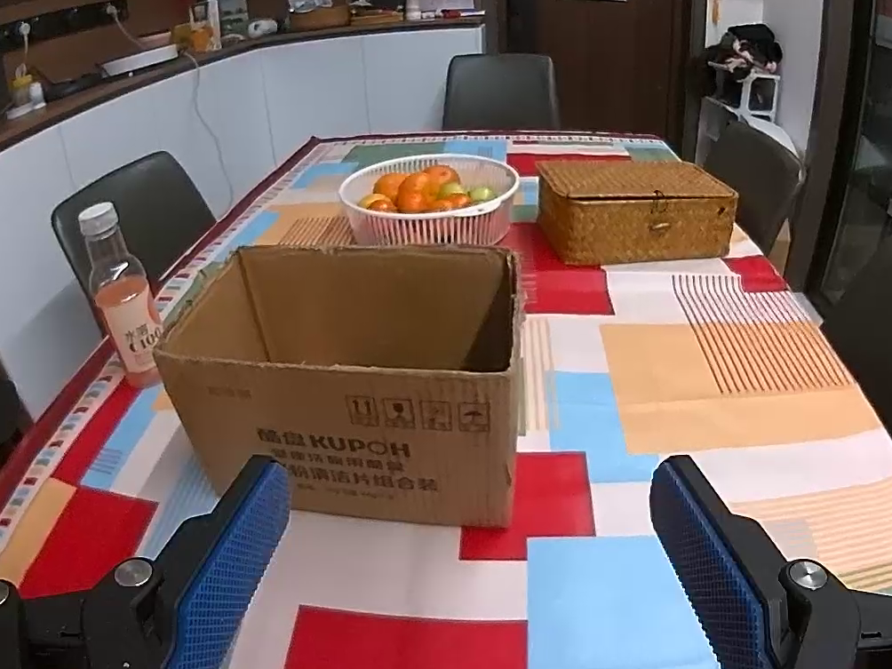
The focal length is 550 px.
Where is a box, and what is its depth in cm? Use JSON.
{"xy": [400, 400], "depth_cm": 30.2}
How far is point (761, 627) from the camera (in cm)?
6.5
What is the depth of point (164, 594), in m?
0.069
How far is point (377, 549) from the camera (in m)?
0.361
